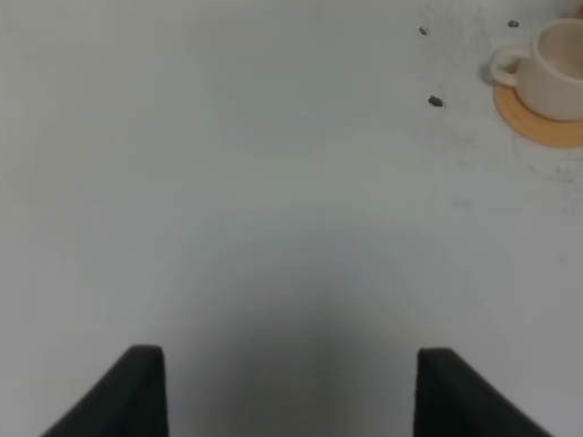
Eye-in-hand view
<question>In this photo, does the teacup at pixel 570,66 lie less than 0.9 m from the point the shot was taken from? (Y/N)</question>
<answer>Y.</answer>
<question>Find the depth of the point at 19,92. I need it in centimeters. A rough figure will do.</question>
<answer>Roughly 41 cm.</answer>
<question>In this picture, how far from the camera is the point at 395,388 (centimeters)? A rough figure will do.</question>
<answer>Roughly 34 cm.</answer>
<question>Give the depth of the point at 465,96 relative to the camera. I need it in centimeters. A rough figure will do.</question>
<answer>Roughly 44 cm.</answer>
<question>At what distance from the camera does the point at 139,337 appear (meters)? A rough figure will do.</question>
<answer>Roughly 0.34 m.</answer>
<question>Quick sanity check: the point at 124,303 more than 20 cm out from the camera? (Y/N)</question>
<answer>Y.</answer>
